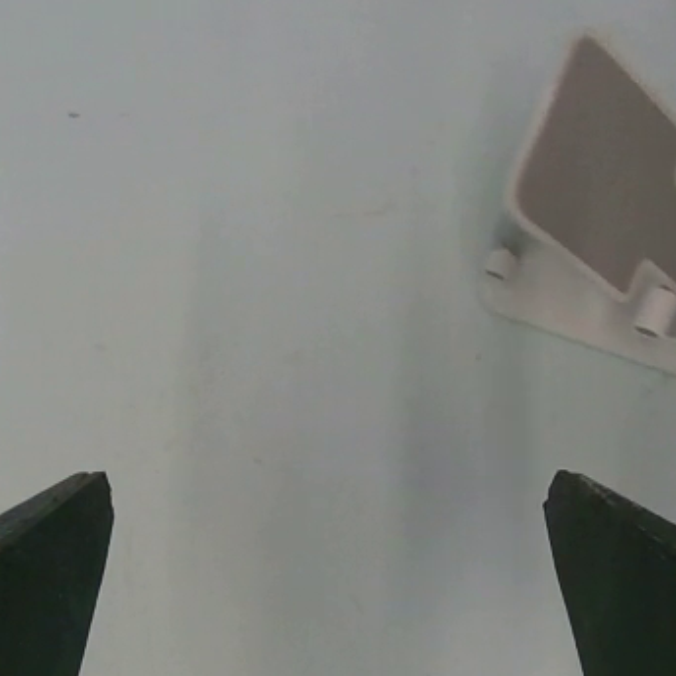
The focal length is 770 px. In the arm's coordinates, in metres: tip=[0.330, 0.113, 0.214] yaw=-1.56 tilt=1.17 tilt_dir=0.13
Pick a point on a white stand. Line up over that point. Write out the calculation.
White stand: pixel (623, 264)
Spot straight below the gripper: (463, 553)
Gap right in the picture ≈ 0.069 m
Gap up in the picture ≈ 0.087 m
Picture right, in the arm's axes = (cos(yaw), sin(yaw)) = (cos(-1.56), sin(-1.56)) = (0.011, -1.000)
Picture up, in the arm's axes = (-sin(yaw), cos(yaw)) = (1.000, 0.011)
Move = gap right * picture right + gap up * picture up = 0.069 * (0.011, -1.000) + 0.087 * (1.000, 0.011) = (0.088, -0.068) m
Target = tip + move = (0.330, 0.113) + (0.088, -0.068) = (0.418, 0.045) m
Distance to move = sqrt(0.088^2 + (-0.068)^2) = 0.111 m
Lined up before moving (within 0.02 m)? 0.111 >= 0.02, so no
